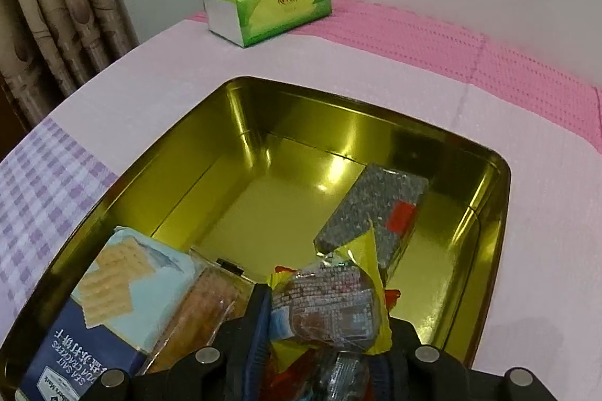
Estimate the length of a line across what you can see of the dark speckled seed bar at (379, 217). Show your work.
Actual size ≈ 3.6 cm
Opposite edges: (340, 202), (410, 230)
Size in pixels = √((410 − 340)² + (230 − 202)²) = 75 px
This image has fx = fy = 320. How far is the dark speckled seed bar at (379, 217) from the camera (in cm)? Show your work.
Distance from the camera = focal length × actual size / size in pixels = 320 × 3.6 / 75 = 15.4 cm
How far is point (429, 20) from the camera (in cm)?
34.1
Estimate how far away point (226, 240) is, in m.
0.175
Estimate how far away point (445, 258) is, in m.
0.162
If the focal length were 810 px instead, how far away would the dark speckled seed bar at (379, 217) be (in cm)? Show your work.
Distance from the camera = focal length × actual size / size in pixels = 810 × 3.6 / 75 = 38.9 cm
